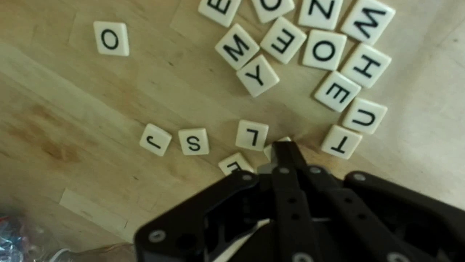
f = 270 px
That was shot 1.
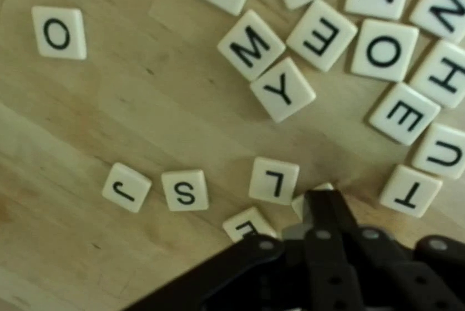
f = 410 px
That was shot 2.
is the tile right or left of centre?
right
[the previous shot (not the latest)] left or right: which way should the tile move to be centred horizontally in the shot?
left
